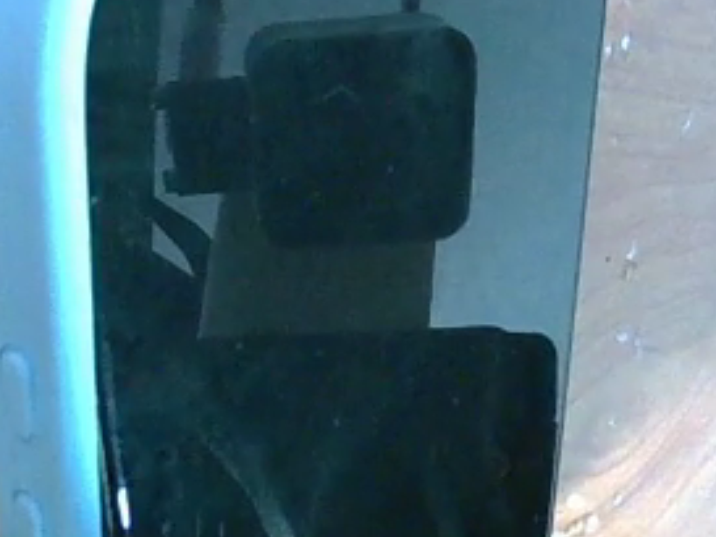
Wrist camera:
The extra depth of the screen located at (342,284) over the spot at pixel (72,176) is 2.5 centimeters.
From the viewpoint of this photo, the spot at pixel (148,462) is 7.5 centimeters away.
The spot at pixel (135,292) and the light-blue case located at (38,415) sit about 1.1 centimeters from each other.
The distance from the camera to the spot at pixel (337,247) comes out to 8.7 centimeters.
